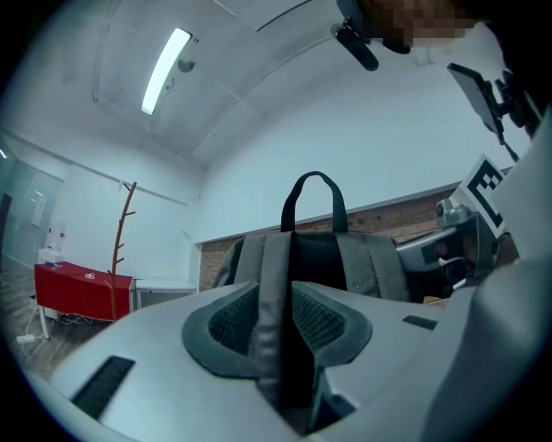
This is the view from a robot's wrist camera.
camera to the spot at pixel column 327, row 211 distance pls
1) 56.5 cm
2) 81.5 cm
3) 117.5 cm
2
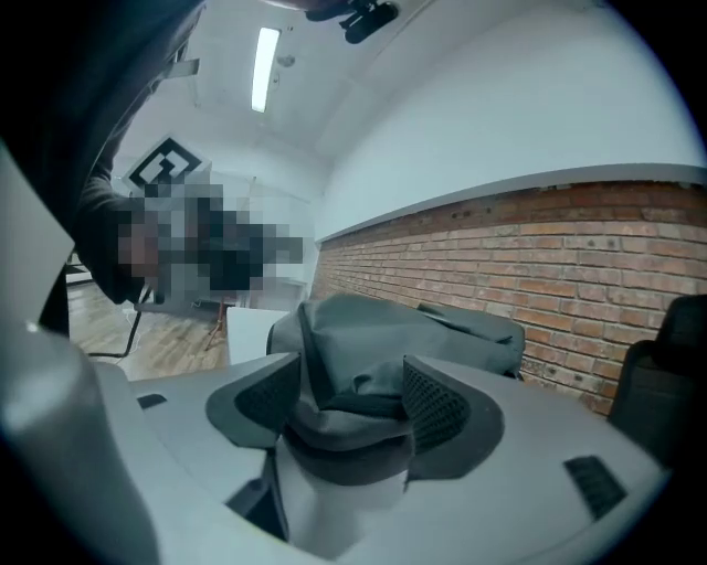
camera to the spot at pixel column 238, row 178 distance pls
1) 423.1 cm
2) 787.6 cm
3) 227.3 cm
3
